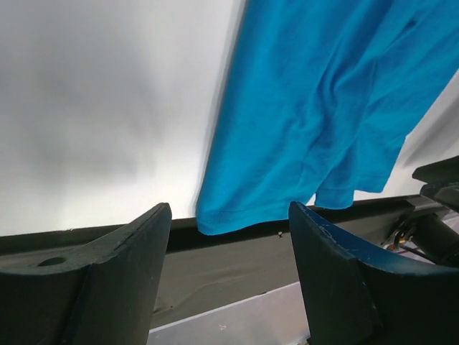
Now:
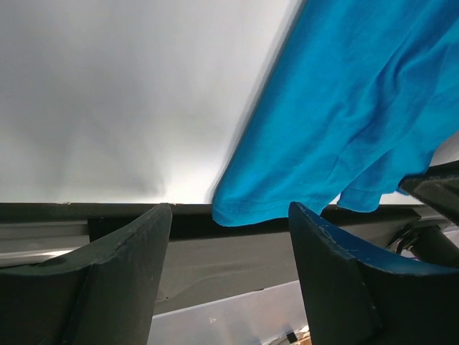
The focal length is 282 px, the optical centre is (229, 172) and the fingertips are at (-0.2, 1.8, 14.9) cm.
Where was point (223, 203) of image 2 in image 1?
[204, 215]
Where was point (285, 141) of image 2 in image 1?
[248, 156]
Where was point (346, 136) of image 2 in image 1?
[306, 145]
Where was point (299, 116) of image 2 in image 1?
[256, 133]
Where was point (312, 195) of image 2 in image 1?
[287, 199]
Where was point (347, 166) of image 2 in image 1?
[313, 170]
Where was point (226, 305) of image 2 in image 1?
[232, 311]
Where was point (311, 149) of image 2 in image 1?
[274, 159]
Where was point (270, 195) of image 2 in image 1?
[246, 203]
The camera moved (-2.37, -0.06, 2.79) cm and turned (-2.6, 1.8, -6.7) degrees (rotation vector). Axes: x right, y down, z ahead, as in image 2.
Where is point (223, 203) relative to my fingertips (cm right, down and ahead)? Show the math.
Same point in image 1: (204, 215)
Lens distortion: small
Without the rotation = (204, 215) rotated by (2.6, -1.8, 6.7) degrees = (191, 198)
Shift in x = 191 − 223 = -32 px
Pixels from centre = 191 − 229 = -38 px
Depth = (focal length × move right − pixels from centre × move ahead) / shift = (282 × (-2.37) − (-38) × 2.79) / (-32) = (-668.34 − (-106.02)) / (-32) = -562.32 / (-32) = 17.6 cm
Right of the camera = (x − centre x) × depth / focal length = (223 − 229) × 17.6 / 282 = -0.4 cm
Down from the camera = (y − centre y) × depth / focal length = (203 − 172) × 17.6 / 282 = 1.9 cm
From the fingertips = (right, down, depth) − fingertips = (-0.4, 1.9, 17.6) − (-0.2, 1.8, 14.9) = (-0.2, 0.1, 2.7) cm
Would closing now pinch that exact spot? no
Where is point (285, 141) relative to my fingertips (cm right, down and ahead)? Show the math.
Same point in image 1: (248, 156)
Lens distortion: small
Without the rotation = (248, 156) rotated by (2.6, -1.8, 6.7) degrees = (242, 145)
Shift in x = 242 − 285 = -43 px
Pixels from centre = 242 − 229 = 13 px
Depth = (focal length × move right − pixels from centre × move ahead) / shift = (282 × (-2.37) − 13 × 2.79) / (-43) = (-668.34 − 36.27) / (-43) = -704.61 / (-43) = 16.4 cm
Right of the camera = (x − centre x) × depth / focal length = (285 − 229) × 16.4 / 282 = 3.3 cm
Down from the camera = (y − centre y) × depth / focal length = (141 − 172) × 16.4 / 282 = -1.8 cm
From the fingertips = (right, down, depth) − fingertips = (3.3, -1.8, 16.4) − (-0.2, 1.8, 14.9) = (3.5, -3.6, 1.5) cm
Would closing now pinch that exact spot? no
